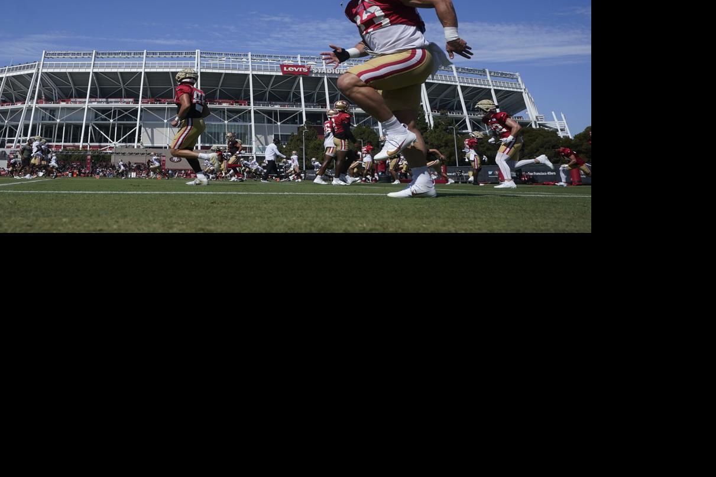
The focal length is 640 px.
How far from the camera would you say the red shirt near [383, 5] is in m? Roughly is fine. Digits only.
4.5

